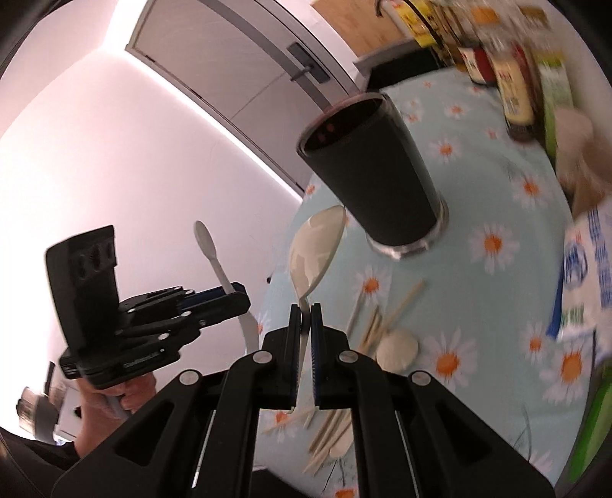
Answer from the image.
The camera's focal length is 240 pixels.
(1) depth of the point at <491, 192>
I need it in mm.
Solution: The depth is 214 millimetres.
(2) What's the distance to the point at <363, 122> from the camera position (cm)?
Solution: It's 22.9 centimetres away.
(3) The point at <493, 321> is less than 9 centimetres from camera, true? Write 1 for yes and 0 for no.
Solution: 0
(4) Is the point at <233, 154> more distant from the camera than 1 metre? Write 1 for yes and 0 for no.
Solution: 1
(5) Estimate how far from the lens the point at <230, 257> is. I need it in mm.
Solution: It's roughly 1558 millimetres from the lens.
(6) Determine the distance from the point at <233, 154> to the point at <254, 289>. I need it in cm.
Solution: It's about 100.3 centimetres.
